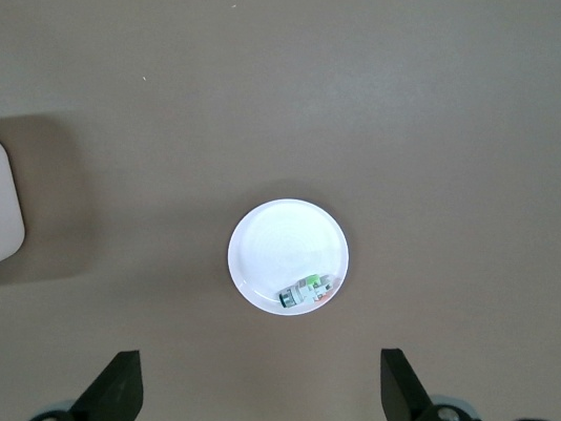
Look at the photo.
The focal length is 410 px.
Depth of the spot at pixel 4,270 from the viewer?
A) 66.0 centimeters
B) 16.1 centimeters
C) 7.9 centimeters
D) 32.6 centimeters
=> A
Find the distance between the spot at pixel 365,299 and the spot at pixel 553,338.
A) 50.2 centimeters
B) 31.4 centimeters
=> B
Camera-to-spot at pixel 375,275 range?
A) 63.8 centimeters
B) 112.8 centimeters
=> A
